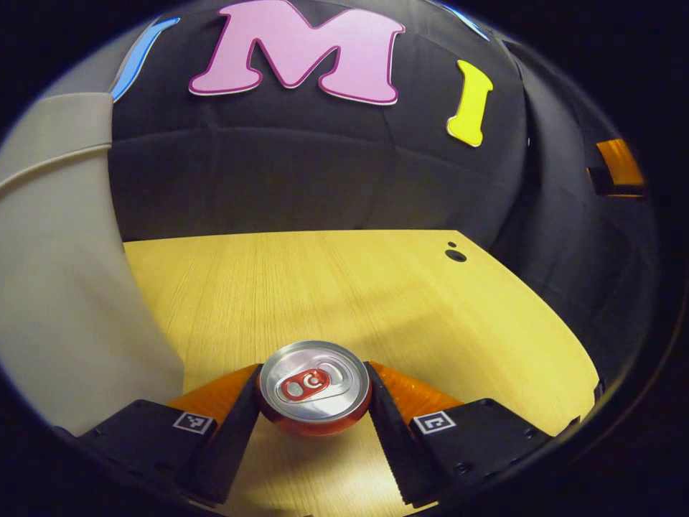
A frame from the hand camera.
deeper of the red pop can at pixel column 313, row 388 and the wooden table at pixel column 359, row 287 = the wooden table
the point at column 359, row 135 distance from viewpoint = 37.2 cm
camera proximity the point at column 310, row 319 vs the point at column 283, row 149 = the point at column 310, row 319
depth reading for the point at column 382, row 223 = 56.0 cm
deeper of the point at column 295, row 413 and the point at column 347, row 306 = the point at column 347, row 306
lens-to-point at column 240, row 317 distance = 28.3 cm
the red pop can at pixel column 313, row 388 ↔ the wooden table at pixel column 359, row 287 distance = 27.7 cm
